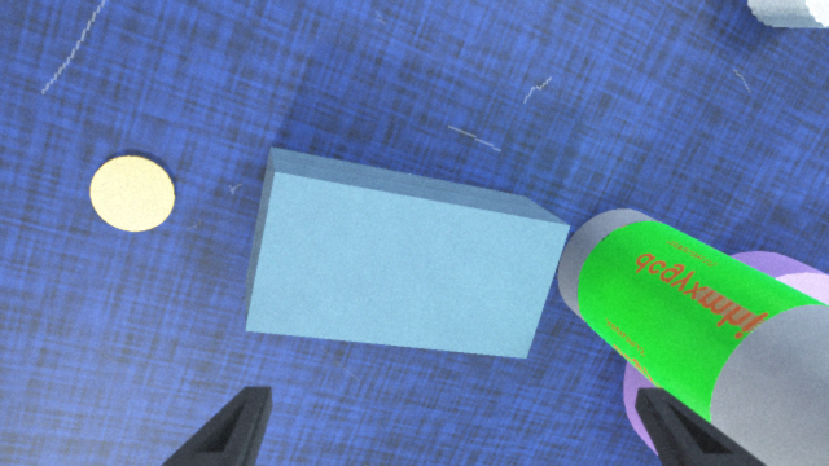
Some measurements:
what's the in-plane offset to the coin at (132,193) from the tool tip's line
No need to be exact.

Aiming the tool tip at the coin at (132,193) without moving forward requires 93 mm left and 14 mm up.

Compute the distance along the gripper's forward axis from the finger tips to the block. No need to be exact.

The approach-axis offset between the TCP and the block is 64 mm.

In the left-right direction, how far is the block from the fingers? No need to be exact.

Compared with the fingertips, the block sits off to the side by 13 mm left.

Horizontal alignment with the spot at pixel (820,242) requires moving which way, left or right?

To reach the spot at pixel (820,242), the hand has to go right.

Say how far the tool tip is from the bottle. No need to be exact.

The bottle sits 84 mm from the gripper's fingertips.

